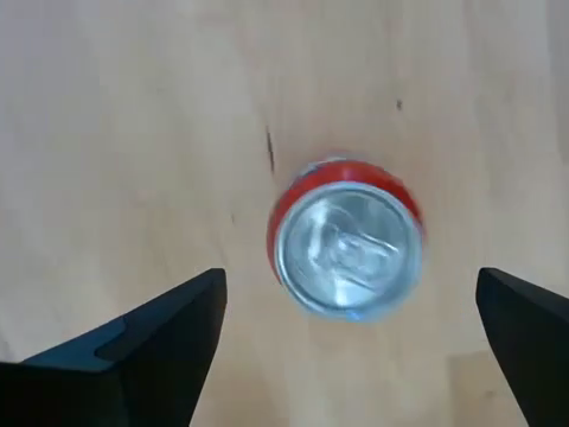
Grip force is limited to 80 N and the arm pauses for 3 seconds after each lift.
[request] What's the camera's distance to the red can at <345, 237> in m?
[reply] 0.138 metres
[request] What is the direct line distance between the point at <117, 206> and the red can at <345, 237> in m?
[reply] 0.195 metres
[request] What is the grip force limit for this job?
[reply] 80 N
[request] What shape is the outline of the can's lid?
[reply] The lid is round.
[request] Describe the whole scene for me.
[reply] A drink can with a silver top and red side stands on a pale wooden surface, seen from above. Two dark gripper fingers reach in from the lower corners of the view. The picture is somewhat blurry.
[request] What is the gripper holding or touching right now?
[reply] Nothing; its jaws are open.
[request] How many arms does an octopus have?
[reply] An octopus has eight arms.
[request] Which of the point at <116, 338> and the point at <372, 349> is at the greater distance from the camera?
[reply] The point at <372, 349>
